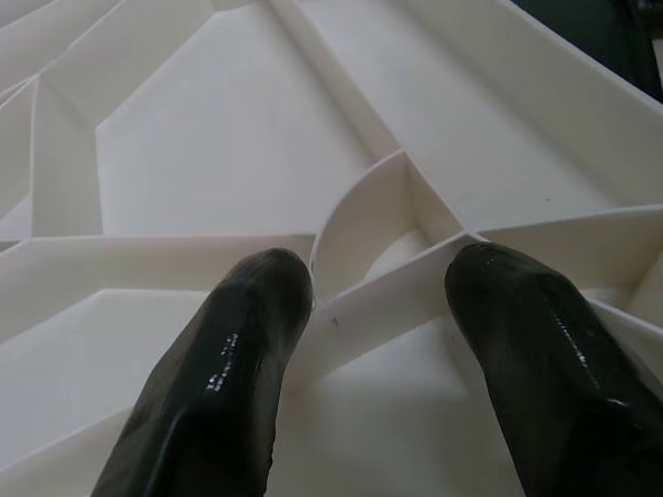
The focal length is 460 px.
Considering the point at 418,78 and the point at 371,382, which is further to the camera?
the point at 418,78

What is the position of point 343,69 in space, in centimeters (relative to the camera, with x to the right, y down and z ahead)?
(0.4, -6.2, 15.4)

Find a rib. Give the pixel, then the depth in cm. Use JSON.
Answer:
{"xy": [387, 289], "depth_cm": 10.1}

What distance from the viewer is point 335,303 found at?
0.098m

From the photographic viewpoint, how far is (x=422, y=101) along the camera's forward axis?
5.92 inches

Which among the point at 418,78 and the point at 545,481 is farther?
the point at 418,78

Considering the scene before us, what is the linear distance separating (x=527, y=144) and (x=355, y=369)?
88mm

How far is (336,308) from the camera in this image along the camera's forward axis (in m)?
0.099

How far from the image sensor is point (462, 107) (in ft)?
0.513

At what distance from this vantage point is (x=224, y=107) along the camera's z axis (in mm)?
178

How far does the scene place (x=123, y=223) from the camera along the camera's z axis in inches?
5.94

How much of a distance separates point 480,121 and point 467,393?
0.095 m

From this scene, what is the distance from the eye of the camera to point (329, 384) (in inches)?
4.50

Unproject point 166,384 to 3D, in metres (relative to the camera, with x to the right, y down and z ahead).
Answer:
(-0.022, 0.018, 0.061)

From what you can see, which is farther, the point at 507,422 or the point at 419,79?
the point at 419,79

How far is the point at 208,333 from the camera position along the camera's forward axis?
2.57 inches

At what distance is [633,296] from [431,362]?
0.047m

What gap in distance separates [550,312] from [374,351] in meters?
0.056
